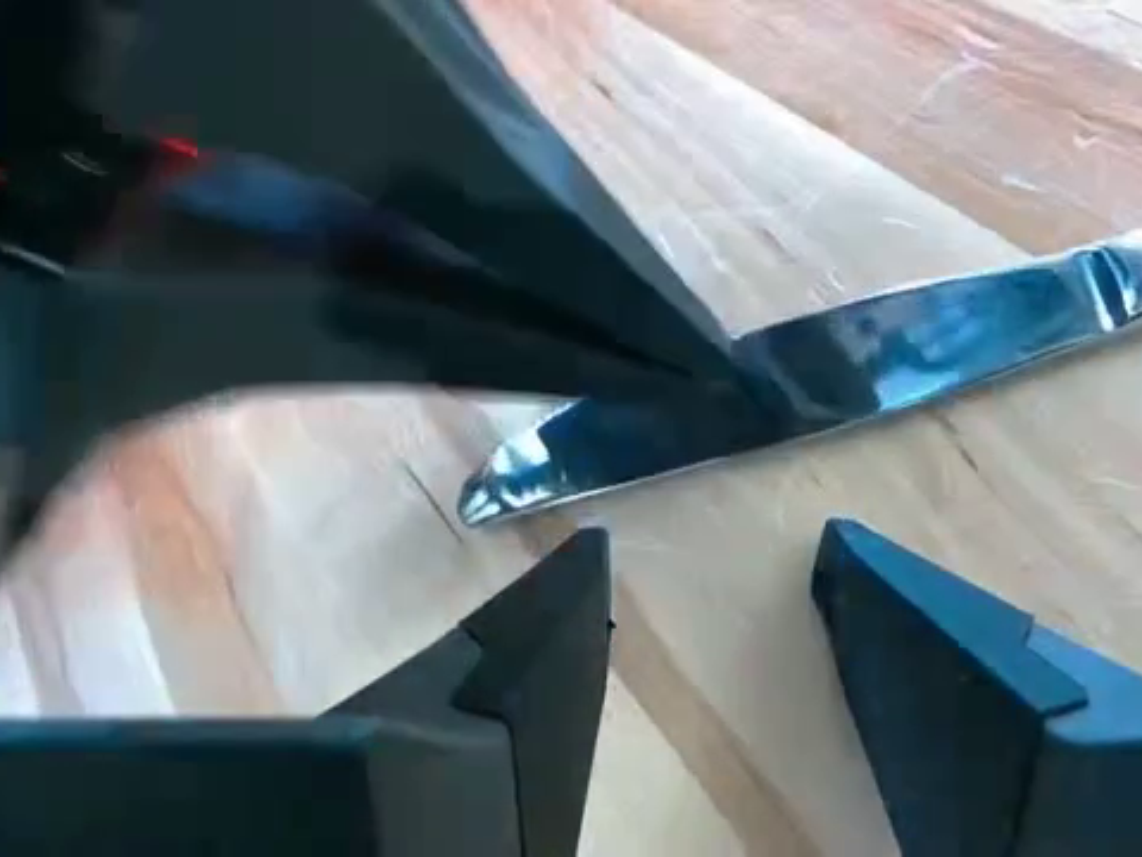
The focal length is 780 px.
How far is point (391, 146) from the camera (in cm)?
7.4
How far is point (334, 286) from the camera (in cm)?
8.3
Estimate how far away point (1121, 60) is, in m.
0.104
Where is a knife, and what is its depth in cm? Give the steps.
Position in the image: (964, 322)
Edge pixels: (924, 284), (953, 390)
Size in the image = sqrt((953 - 924)**2 + (390 - 284)**2) = 110 px
Physical size ~ 1.6 cm
Distance = focal length * physical size / size in the image = 780 * 1.6 / 110 = 11.3 cm
